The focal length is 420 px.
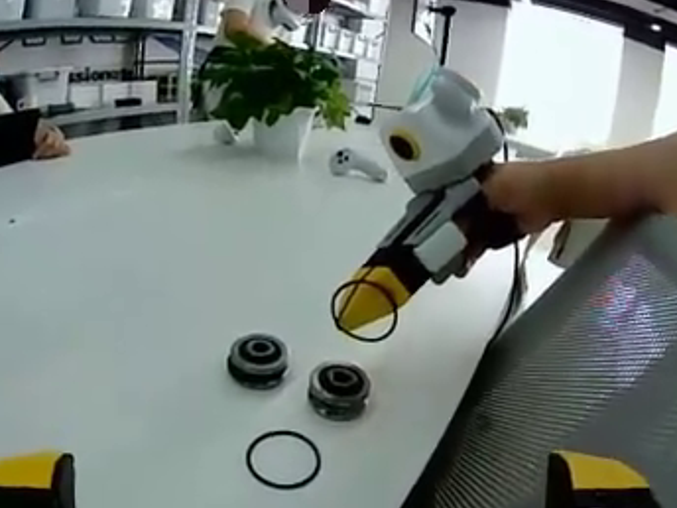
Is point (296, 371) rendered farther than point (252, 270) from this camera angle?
No

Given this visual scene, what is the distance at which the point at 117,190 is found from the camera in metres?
0.631

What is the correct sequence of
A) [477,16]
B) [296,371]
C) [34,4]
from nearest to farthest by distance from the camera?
[296,371] < [34,4] < [477,16]

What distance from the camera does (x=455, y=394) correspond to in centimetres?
29.8

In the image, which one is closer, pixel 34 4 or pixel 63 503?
pixel 63 503

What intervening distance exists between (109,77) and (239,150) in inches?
88.83

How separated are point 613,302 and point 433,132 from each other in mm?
179

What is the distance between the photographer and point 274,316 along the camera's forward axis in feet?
1.192

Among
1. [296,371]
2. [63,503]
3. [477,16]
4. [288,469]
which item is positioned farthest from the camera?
[477,16]

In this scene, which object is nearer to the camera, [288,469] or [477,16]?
[288,469]

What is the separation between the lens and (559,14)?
14.205 ft

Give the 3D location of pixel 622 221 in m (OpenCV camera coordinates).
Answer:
(0.244, -0.030, 0.296)

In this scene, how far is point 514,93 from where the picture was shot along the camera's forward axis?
4.936m

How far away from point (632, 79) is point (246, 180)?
570.9 cm

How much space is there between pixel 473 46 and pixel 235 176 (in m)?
5.477

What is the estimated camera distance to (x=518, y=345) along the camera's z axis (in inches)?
13.31

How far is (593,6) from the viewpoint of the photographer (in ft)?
12.962

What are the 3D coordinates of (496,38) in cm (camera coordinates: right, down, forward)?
(217.2, -295.9, 485.1)

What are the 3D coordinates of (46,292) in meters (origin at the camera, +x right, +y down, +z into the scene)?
(-0.282, 0.034, 0.329)

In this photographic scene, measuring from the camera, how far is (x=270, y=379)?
0.903 feet

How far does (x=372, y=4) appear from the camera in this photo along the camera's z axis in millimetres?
4123

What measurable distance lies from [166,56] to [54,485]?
327.8 centimetres

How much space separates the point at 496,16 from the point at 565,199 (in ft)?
19.308
